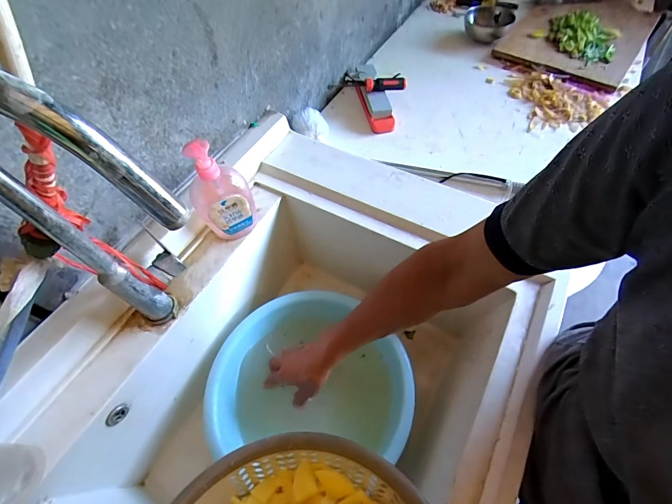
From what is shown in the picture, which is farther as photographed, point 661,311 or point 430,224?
point 430,224

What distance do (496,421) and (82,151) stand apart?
19.70 inches

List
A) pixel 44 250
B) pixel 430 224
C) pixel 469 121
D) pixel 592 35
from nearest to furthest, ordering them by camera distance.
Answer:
pixel 44 250
pixel 430 224
pixel 469 121
pixel 592 35

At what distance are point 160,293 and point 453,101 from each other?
0.80 m

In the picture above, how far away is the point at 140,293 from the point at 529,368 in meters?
0.53

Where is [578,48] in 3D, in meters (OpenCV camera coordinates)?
(0.664, -0.554, 0.897)

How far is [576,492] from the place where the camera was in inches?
12.82

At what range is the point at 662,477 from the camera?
0.23 m

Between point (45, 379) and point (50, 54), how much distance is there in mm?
411

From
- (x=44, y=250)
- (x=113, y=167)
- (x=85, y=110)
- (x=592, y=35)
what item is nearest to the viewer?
(x=113, y=167)

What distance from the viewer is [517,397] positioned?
43.5 cm

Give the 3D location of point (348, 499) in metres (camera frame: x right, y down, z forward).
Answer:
(0.013, 0.261, 0.356)

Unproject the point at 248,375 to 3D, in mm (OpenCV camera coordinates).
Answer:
(-161, 228, 624)

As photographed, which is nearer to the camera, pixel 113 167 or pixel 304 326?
pixel 113 167

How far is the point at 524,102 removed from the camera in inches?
33.32

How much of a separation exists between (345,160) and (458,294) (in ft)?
1.29

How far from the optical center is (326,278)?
788 mm

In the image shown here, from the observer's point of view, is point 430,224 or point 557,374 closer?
point 557,374

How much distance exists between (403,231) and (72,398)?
1.788 feet

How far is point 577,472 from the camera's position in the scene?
12.90 inches

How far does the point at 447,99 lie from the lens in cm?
85.6

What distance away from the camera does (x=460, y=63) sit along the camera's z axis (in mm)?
959

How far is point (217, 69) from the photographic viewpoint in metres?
0.56
